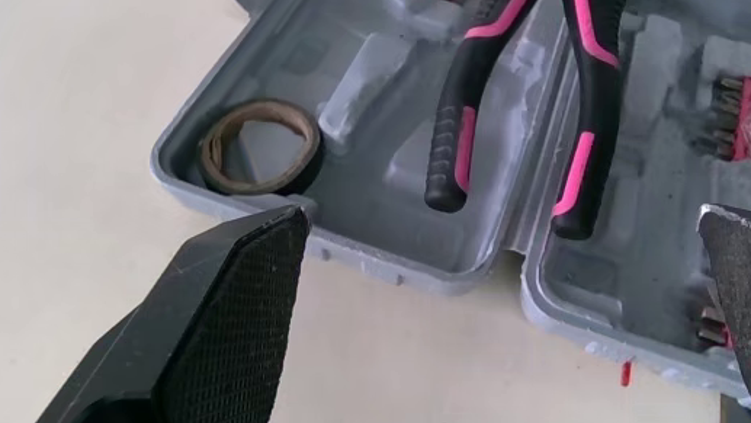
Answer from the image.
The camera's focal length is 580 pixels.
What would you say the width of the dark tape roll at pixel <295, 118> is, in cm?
4.2 centimetres
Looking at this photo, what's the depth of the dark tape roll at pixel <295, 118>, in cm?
21.2 centimetres
